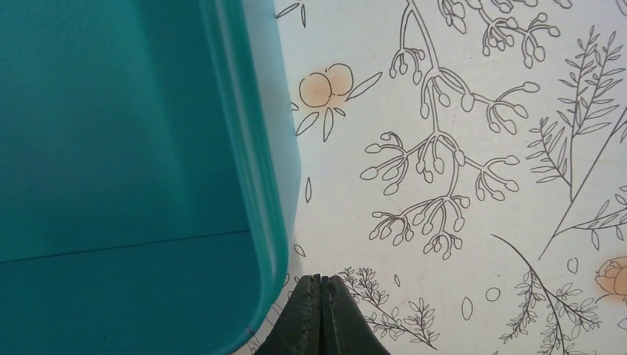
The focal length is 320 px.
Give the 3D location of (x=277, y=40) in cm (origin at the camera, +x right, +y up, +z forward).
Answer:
(-1.1, 4.0, 9.3)

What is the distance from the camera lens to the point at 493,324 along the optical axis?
12.7 centimetres

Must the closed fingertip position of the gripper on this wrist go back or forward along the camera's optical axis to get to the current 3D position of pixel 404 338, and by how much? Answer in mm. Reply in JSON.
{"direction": "forward", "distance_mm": 34}

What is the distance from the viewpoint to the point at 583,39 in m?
0.093

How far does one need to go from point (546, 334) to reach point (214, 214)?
5.46 inches

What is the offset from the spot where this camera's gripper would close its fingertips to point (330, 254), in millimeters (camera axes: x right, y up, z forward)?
(4, 6, 21)

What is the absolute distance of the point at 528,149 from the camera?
0.103 metres

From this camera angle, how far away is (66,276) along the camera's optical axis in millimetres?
112

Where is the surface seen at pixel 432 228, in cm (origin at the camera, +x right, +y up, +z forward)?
(4.2, -1.9, 11.3)

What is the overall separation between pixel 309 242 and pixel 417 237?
39mm

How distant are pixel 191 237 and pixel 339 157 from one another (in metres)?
0.059

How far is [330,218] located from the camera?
112 millimetres

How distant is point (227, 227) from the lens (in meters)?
0.110

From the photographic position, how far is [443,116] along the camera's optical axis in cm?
10.0

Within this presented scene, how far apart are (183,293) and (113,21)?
85mm

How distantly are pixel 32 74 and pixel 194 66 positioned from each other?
5.0cm

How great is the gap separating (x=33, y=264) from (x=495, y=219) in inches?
6.52

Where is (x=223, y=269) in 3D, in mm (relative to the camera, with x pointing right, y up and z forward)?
(-30, -31, 106)

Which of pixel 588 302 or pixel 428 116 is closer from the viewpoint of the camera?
pixel 428 116

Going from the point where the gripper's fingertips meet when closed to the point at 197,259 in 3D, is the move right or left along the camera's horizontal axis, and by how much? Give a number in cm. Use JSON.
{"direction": "left", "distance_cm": 4.2}

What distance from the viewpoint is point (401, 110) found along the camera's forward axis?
0.100m

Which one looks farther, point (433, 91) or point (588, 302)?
point (588, 302)

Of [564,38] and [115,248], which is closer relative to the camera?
[564,38]

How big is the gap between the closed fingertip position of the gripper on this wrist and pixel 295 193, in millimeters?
32

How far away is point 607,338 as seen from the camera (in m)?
0.129
